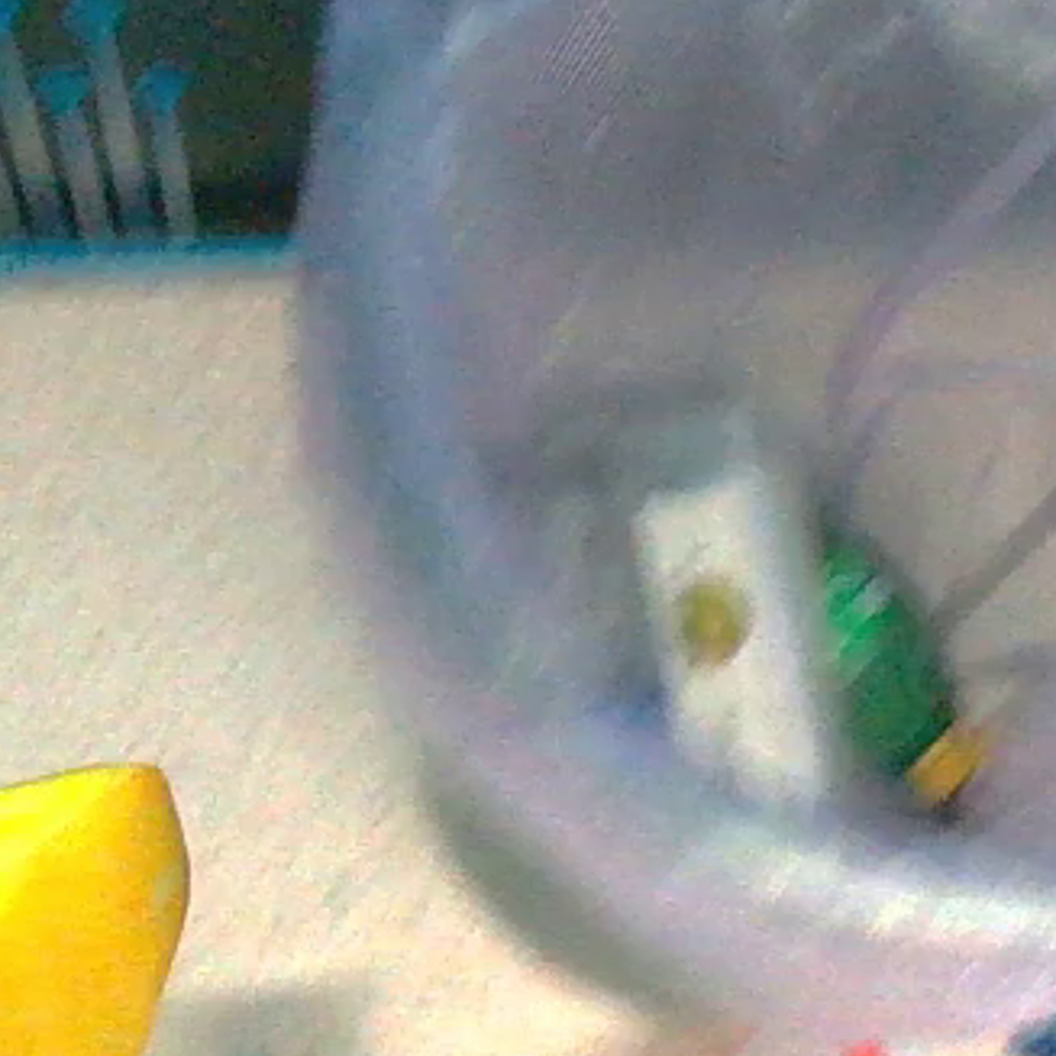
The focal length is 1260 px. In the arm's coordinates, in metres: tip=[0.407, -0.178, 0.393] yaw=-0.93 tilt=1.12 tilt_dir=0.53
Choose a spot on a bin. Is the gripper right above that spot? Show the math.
Bin: pixel (473, 673)
Where the gripper would land: below the picture
Offset right in the picture ≈ -0.017 m
Offset up in the picture ≈ 0.051 m
Picture right, in the arm's axes = (cos(yaw), sin(yaw)) = (cos(-0.93), sin(-0.93)) = (0.598, -0.802)
Picture up, in the arm's axes = (-sin(yaw), cos(yaw)) = (0.802, 0.598)
Move = offset right · picture right + offset up · picture up = -0.017 · (0.598, -0.802) + 0.051 · (0.802, 0.598) = (0.031, 0.044) m
Target = tip + move = (0.407, -0.178) + (0.031, 0.044) = (0.438, -0.134) m
Distance to move = √(0.031² + 0.044²) = 0.054 m
Lined up (within 0.02 m)? 0.054 ≥ 0.02, so no
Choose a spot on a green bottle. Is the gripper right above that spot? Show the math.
Green bottle: pixel (889, 673)
Where the gripper would land: below the picture
Offset right in the picture ≈ 0.150 m
Offset up in the picture ≈ 0.170 m
Picture right, in the arm's axes = (cos(yaw), sin(yaw)) = (cos(-0.93), sin(-0.93)) = (0.598, -0.802)
Picture up, in the arm's axes = (-sin(yaw), cos(yaw)) = (0.802, 0.598)
Move = offset right · picture right + offset up · picture up = 0.150 · (0.598, -0.802) + 0.170 · (0.802, 0.598) = (0.226, -0.019) m
Target = tip + move = (0.407, -0.178) + (0.226, -0.019) = (0.633, -0.197) m
Distance to move = √(0.226² + (-0.019)²) = 0.227 m
Lined up (within 0.02 m)? 0.227 ≥ 0.02, so no
